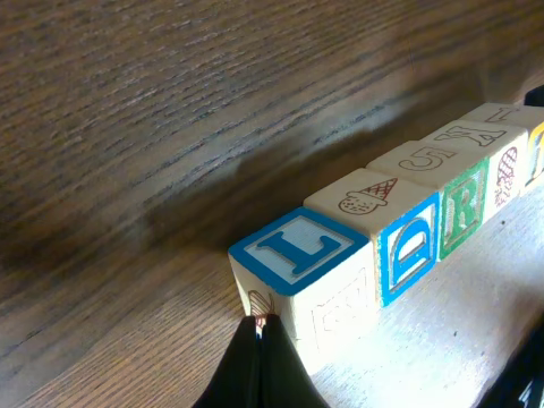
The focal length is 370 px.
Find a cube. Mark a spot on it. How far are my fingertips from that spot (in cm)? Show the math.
Where the fingertips would meet: at (260, 335), depth: about 9.5 cm
Cube: at (388, 207), depth: about 10.8 cm
Forward = object depth - fingertip depth = 10.8 - 9.5 = 1.3 cm
Right of the fingertips: about 3.7 cm
Down from the fingertips: about -3.3 cm
Distance = sqrt(forward^2 + right^2 + down^2) = sqrt(1.3^2 + 3.7^2 + (-3.3)^2) = 5.1 cm
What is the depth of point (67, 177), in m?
0.08
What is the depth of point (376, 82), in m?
0.13
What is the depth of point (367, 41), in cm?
11.8
